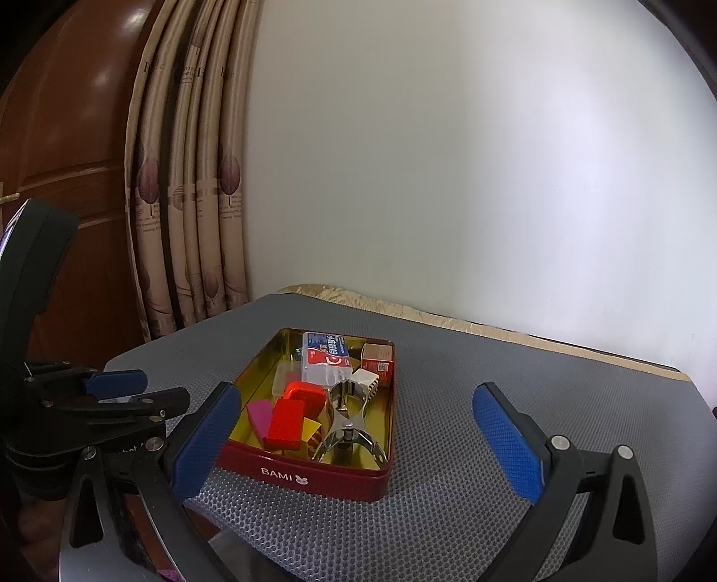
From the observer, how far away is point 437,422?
0.309 meters

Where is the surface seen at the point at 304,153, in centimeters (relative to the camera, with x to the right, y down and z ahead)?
(-15.4, -41.6, 68.3)

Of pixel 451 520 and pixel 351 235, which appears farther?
pixel 351 235

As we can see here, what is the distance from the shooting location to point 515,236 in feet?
1.671

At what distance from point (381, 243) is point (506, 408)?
0.607 m

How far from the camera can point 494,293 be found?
0.571m

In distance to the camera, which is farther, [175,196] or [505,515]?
[175,196]

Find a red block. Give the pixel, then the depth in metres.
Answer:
(287,423), 0.236 metres

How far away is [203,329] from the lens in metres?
0.495

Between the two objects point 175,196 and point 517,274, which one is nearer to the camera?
point 517,274

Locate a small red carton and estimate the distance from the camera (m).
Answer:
[378, 357], 0.361 m

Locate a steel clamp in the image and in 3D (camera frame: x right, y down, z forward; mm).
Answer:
(347,423), at (-11, 116, 245)

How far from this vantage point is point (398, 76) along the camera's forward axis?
49.7 cm

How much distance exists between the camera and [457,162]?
20.38 inches

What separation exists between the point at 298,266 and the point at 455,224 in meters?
0.469

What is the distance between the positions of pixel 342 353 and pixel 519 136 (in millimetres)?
556

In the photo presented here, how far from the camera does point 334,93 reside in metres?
0.582

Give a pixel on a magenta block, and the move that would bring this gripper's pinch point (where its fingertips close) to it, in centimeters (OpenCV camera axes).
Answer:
[259,413], offset (-11.3, 9.0, 14.9)

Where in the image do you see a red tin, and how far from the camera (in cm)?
[314, 475], 18.7 cm

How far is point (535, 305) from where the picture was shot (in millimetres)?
531

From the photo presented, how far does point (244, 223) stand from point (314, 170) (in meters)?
0.344

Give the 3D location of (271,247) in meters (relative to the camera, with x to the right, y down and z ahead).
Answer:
(-0.278, -0.173, 0.839)
